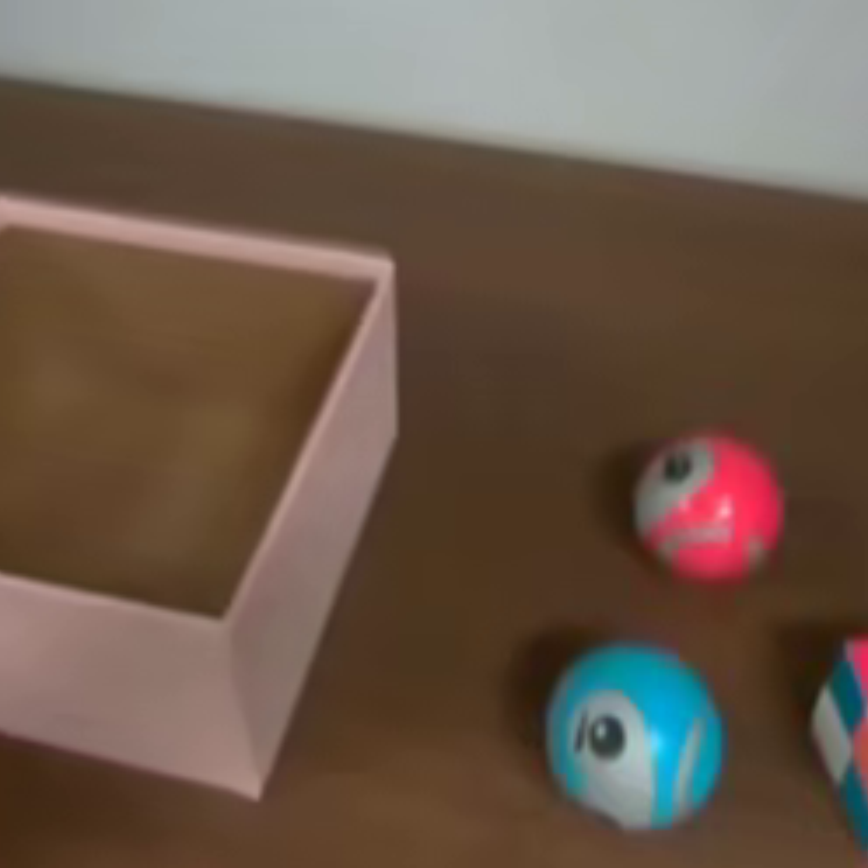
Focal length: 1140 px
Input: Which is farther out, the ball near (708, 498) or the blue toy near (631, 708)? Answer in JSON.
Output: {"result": "ball"}
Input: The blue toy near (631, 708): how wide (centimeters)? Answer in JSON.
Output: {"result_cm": 5.6}
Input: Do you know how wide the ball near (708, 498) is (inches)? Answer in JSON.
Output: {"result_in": 2.3}
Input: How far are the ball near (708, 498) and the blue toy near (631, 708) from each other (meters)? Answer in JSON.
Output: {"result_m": 0.104}
